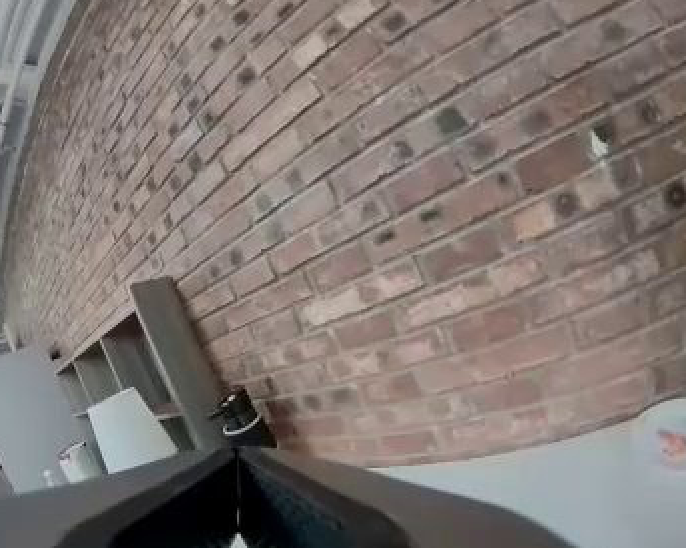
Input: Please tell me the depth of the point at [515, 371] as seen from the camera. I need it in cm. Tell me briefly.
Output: 45.8 centimeters from the camera.
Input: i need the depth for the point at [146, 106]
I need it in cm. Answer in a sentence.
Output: The depth is 61.4 centimeters.
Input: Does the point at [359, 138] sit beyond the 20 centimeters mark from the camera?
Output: Yes
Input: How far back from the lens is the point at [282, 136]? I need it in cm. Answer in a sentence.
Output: I'd say 52.0 centimeters.
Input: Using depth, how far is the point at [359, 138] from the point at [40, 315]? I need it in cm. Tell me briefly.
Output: About 199.1 centimeters, straight-line.
